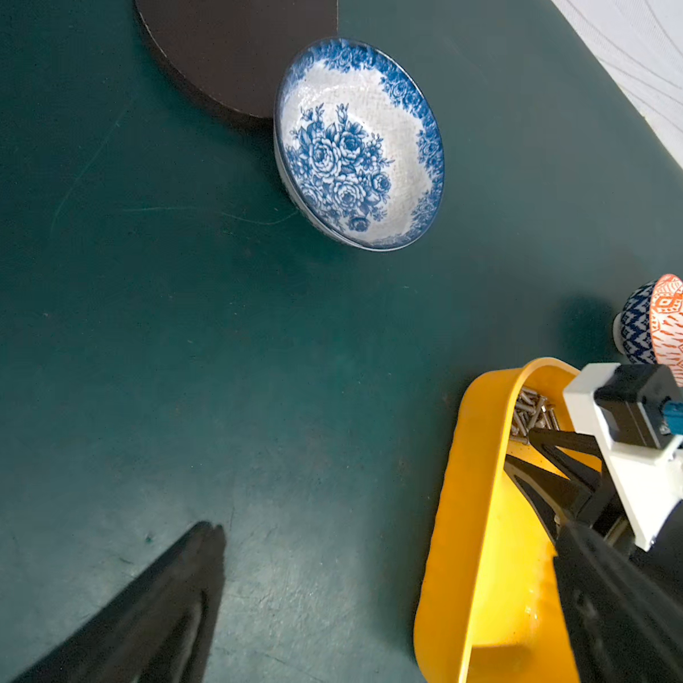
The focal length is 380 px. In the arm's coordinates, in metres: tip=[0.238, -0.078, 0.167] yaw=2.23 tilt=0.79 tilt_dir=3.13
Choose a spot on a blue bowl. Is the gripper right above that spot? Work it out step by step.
Blue bowl: pixel (357, 129)
Going straight down, the gripper lands at: (250, 451)
Offset right in the image ≈ 0.058 m
Offset up in the image ≈ 0.199 m
Image right, in the arm's axes = (cos(yaw), sin(yaw)) = (cos(2.23), sin(2.23)) = (-0.612, 0.790)
Image up, in the arm's axes = (-sin(yaw), cos(yaw)) = (-0.790, -0.612)
Move = offset right × image right + offset up × image up = 0.058 × (-0.612, 0.790) + 0.199 × (-0.790, -0.612) = (-0.193, -0.076) m
Goal = tip + move = (0.238, -0.078) + (-0.193, -0.076) = (0.045, -0.154) m
Length of the move = √((-0.193)² + (-0.076)²) = 0.207 m
Lined up (within 0.02 m)? 0.207 ≥ 0.02, so no
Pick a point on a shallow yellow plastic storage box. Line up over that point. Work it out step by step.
Shallow yellow plastic storage box: pixel (489, 617)
Going straight down, the gripper lands at: (250, 451)
Offset right in the image ≈ 0.193 m
Offset up in the image ≈ -0.141 m
Image right, in the arm's axes = (cos(yaw), sin(yaw)) = (cos(2.23), sin(2.23)) = (-0.612, 0.790)
Image up, in the arm's axes = (-sin(yaw), cos(yaw)) = (-0.790, -0.612)
Move = offset right × image right + offset up × image up = 0.193 × (-0.612, 0.790) + (-0.141) × (-0.790, -0.612) = (-0.007, 0.239) m
Goal = tip + move = (0.238, -0.078) + (-0.007, 0.239) = (0.231, 0.161) m
Length of the move = √((-0.007)² + 0.239²) = 0.239 m
Lined up before moving (within 0.02 m)? 0.239 ≥ 0.02, so no
